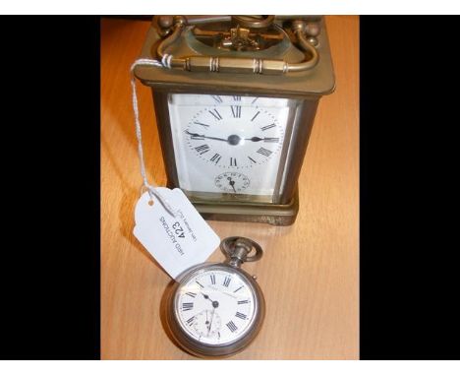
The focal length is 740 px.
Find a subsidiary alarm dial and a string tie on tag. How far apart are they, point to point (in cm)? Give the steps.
Subsidiary alarm dial: at (232, 182), depth ≈ 40.3 cm
String tie on tag: at (139, 133), depth ≈ 36.5 cm
Difference across the image ≈ 5.2 cm
Depth difference = 40.3 - 36.5 = 3.8 cm
Total distance = √(difference across the image² + depth difference²) = √(5.2² + 3.8²) = 6.4 cm
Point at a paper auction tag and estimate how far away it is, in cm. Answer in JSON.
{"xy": [174, 231], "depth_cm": 38.9}
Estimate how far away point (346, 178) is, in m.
0.452
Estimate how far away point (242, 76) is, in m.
0.341
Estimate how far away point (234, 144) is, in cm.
37.6
